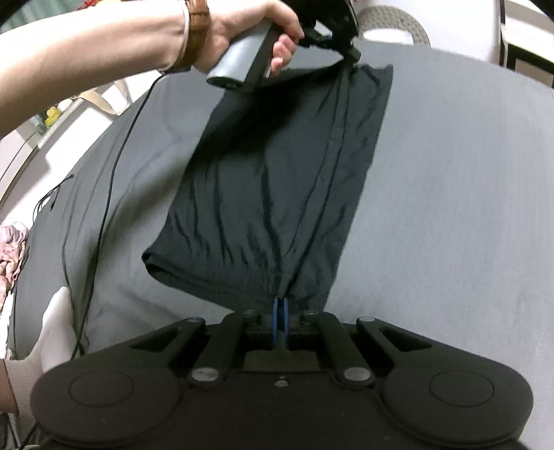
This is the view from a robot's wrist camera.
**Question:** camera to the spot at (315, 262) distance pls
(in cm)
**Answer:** Approx. 18.7 cm.

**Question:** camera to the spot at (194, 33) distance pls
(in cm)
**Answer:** Approx. 13.3 cm.

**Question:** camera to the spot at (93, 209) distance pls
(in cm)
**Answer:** Approx. 37.1 cm.

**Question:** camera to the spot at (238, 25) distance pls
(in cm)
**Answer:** Approx. 14.2 cm.

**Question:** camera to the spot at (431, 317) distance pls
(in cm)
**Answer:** Approx. 13.9 cm.

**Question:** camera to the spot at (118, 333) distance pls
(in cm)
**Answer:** Approx. 21.6 cm.

